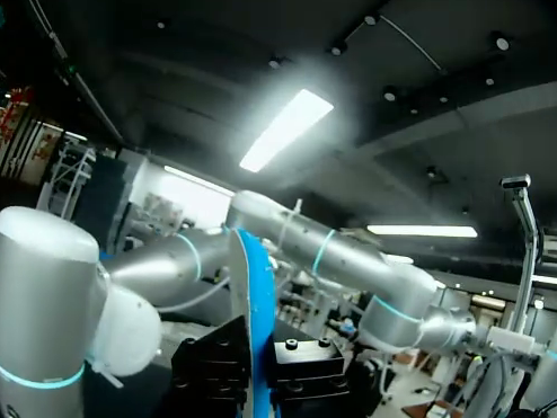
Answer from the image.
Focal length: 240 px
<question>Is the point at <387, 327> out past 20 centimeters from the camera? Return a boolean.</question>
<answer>True</answer>
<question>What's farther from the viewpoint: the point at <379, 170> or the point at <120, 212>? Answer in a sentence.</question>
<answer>In terms of distance to the camera, between the point at <379, 170> and the point at <120, 212> the larger belongs to the point at <379, 170>.</answer>
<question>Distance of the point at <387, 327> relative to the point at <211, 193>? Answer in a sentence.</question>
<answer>Taking depth into account, the point at <211, 193> and the point at <387, 327> are 470 centimeters apart.</answer>
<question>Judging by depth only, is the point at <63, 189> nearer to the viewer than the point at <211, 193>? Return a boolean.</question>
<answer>True</answer>
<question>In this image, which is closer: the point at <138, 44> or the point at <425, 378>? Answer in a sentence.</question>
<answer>Of the point at <138, 44> and the point at <425, 378>, the one in front from the camera's view is the point at <138, 44>.</answer>
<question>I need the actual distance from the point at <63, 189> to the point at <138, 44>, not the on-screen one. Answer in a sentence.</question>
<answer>The actual distance between the point at <63, 189> and the point at <138, 44> is close to 273 centimeters.</answer>
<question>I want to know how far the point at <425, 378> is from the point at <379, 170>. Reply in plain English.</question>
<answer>Straight-line distance, the point at <425, 378> to the point at <379, 170>: 347 centimeters.</answer>
